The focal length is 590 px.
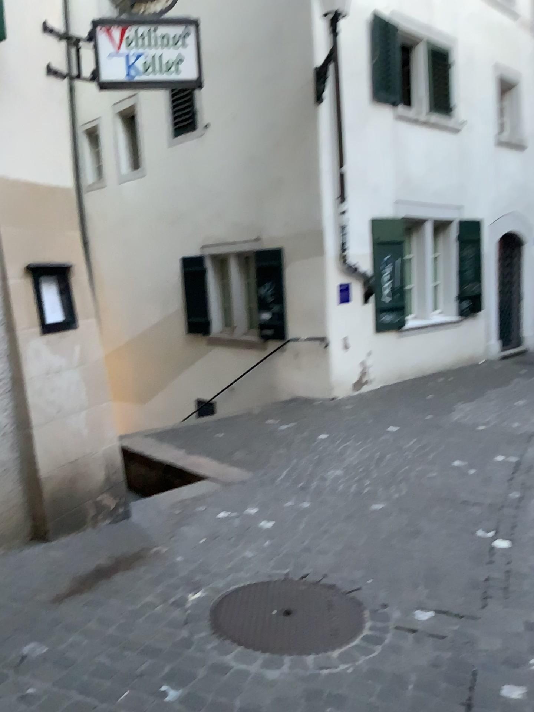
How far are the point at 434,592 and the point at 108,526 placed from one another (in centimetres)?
218

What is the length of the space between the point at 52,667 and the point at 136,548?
4.25ft

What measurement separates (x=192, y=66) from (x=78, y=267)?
1612mm

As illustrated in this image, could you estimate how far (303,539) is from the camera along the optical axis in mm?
3645

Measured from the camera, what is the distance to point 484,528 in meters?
3.77

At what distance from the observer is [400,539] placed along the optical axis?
3607 mm

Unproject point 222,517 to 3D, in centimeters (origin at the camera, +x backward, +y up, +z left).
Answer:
(-415, -118, 30)

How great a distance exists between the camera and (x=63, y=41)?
13.0 feet

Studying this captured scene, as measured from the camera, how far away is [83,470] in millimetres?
3963

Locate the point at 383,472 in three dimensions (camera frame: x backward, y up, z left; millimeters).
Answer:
(-4977, -1046, -990)

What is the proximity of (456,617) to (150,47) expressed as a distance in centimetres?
389

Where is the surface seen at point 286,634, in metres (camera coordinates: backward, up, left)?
(-2.52, -1.22, -0.09)

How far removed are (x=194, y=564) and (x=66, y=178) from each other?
2.69 m

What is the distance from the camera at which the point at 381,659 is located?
234cm

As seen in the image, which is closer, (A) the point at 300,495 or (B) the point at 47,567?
(B) the point at 47,567

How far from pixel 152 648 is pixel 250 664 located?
41 centimetres

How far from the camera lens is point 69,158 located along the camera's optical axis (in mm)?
4141

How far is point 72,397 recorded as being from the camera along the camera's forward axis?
3.92 m

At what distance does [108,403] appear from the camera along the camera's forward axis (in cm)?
457
